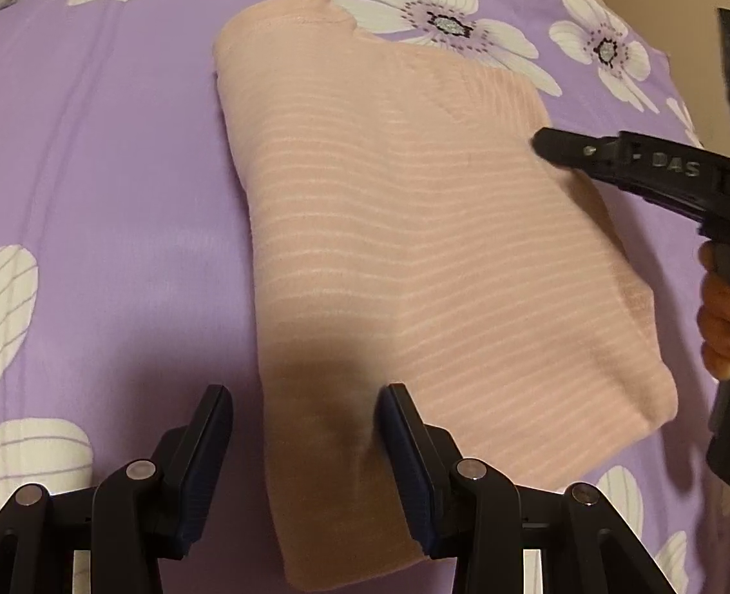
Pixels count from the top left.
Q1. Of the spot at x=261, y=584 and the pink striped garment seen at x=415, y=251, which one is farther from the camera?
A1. the pink striped garment seen at x=415, y=251

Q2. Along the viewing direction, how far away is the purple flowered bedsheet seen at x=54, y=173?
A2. 13.5 centimeters

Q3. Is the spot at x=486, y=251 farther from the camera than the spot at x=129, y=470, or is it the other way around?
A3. the spot at x=486, y=251

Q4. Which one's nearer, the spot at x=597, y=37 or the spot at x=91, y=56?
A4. the spot at x=91, y=56

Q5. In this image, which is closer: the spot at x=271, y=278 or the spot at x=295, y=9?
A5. the spot at x=271, y=278

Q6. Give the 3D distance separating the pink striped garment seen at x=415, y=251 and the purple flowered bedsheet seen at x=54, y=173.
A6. 16.4 centimeters

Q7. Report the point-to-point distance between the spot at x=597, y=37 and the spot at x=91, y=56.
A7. 62.0 centimeters

